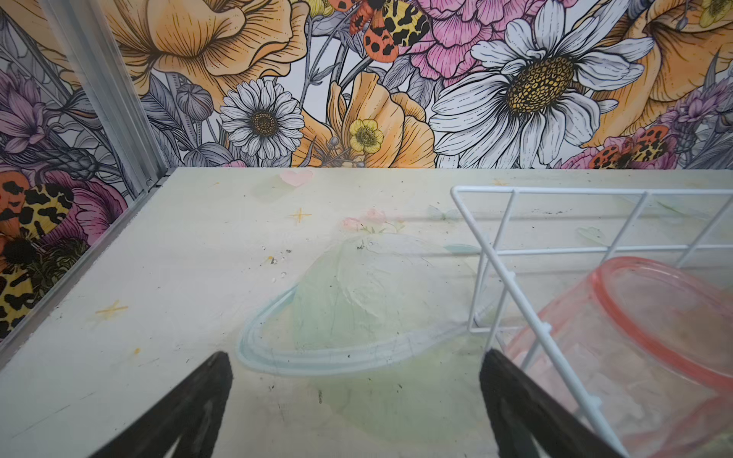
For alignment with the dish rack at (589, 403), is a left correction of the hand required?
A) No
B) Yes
A
